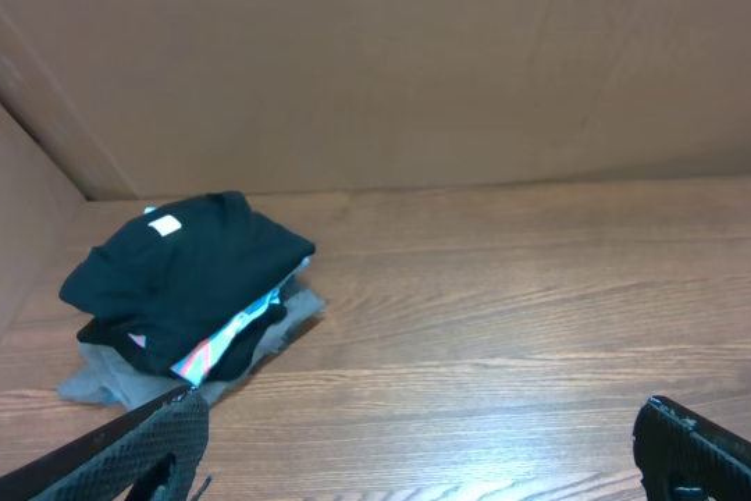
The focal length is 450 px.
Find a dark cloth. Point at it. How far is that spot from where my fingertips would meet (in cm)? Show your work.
Where the fingertips would meet: pixel (420, 411), depth ≈ 9.5 cm
Dark cloth: pixel (164, 287), depth ≈ 54.1 cm
Ahead = object depth - fingertip depth = 54.1 - 9.5 = 44.6 cm
Right of the fingertips ≈ -31.2 cm
Down from the fingertips ≈ 0.9 cm
Distance = √(ahead² + right² + down²) = √(44.6² + (-31.2)² + 0.9²) = 54.4 cm
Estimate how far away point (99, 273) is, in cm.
51.3
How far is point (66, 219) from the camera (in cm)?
80.1
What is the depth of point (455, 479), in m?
0.548
